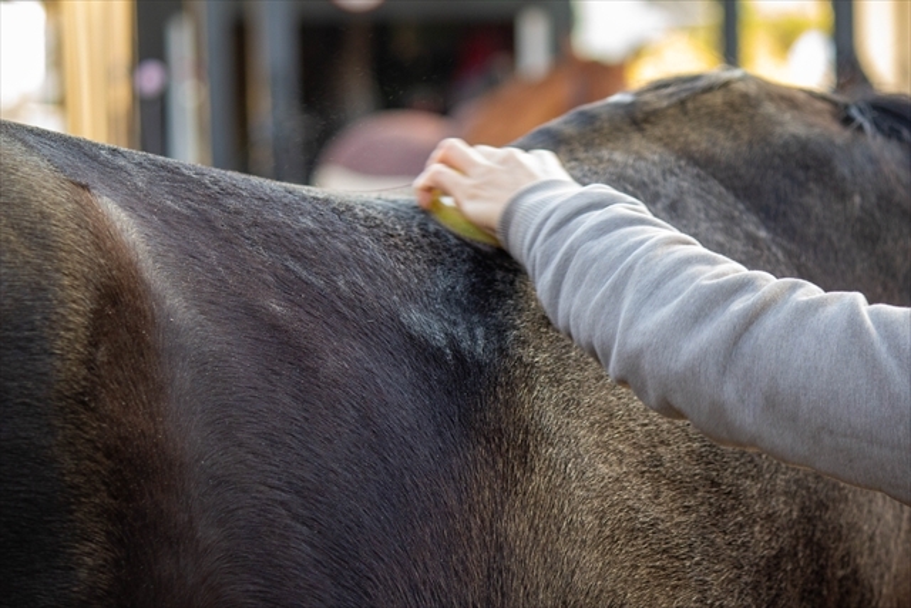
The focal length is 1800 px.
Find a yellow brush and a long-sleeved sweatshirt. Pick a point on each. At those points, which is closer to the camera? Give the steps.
Yellow brush: pixel (457, 221), depth ~ 177.1 cm
Long-sleeved sweatshirt: pixel (720, 336), depth ~ 144.6 cm
Depths: 144.6 < 177.1
Closer: long-sleeved sweatshirt
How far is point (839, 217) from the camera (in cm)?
212.4
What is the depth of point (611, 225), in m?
1.577
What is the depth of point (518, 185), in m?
1.741
